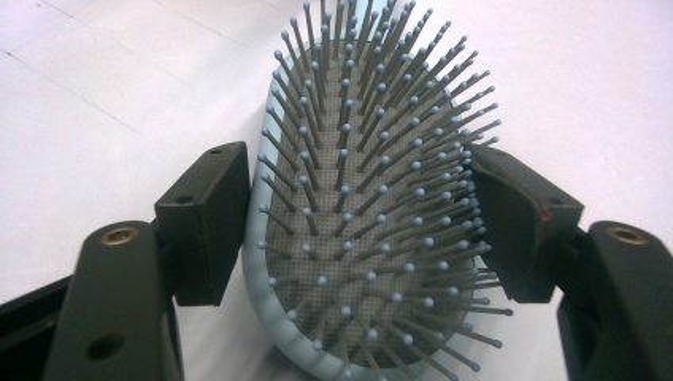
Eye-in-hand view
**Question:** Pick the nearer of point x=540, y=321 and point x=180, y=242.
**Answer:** Point x=180, y=242, I think.

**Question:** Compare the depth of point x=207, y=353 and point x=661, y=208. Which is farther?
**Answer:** Point x=661, y=208 is further away.

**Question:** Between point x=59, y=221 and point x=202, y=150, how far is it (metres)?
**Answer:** About 0.051 m.

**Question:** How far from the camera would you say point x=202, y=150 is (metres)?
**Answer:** Approximately 0.129 m.

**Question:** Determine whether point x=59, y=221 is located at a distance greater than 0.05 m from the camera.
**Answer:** yes

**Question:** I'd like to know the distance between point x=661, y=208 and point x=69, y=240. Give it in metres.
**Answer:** Close to 0.212 m.

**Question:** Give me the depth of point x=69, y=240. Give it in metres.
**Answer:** Roughly 0.111 m.

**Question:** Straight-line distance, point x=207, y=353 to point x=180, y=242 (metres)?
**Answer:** Just about 0.048 m.

